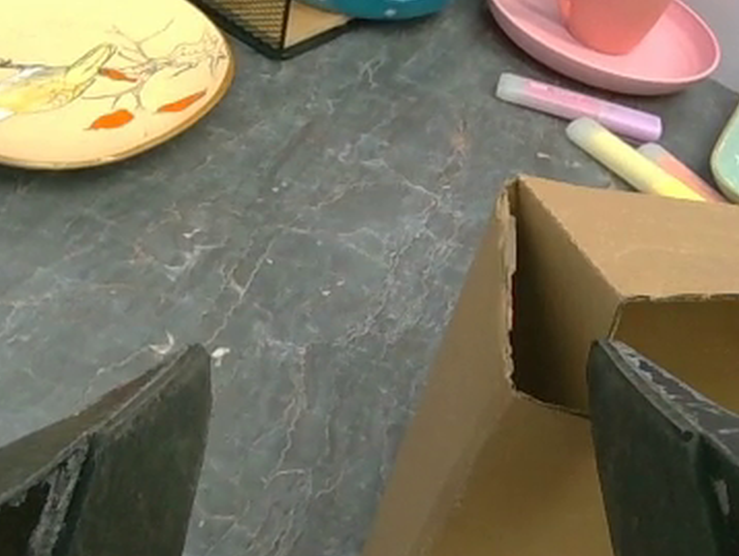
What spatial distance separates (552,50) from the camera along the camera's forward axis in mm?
574

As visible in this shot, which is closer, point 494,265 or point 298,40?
point 494,265

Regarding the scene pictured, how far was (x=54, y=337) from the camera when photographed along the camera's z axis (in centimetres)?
34.9

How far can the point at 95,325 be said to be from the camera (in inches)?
14.07

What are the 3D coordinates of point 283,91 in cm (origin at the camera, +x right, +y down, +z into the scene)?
(-5.3, -11.7, 50.9)

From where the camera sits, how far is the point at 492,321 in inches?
6.78

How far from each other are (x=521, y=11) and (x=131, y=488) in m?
0.60

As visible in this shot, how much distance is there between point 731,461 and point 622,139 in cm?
49.9

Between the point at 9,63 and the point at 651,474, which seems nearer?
the point at 651,474

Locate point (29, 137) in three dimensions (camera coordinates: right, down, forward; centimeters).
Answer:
(-17.1, -7.1, 41.3)

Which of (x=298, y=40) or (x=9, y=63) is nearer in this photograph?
(x=9, y=63)

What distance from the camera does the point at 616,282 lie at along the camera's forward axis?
0.14m

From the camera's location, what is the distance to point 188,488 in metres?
0.14

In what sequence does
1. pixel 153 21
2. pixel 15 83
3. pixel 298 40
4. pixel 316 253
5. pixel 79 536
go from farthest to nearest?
pixel 298 40, pixel 153 21, pixel 15 83, pixel 316 253, pixel 79 536

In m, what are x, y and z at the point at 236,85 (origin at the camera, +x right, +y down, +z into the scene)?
(-0.082, -0.119, 0.503)

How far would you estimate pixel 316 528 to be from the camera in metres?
0.31

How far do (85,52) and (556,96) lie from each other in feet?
1.00

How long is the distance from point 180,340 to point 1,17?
25.3 centimetres

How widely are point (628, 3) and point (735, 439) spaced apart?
0.57 meters

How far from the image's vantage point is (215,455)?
326 millimetres

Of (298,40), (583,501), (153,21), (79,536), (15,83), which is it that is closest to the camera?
(79,536)

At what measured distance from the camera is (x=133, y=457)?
0.355 ft

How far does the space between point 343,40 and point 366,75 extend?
0.04 metres
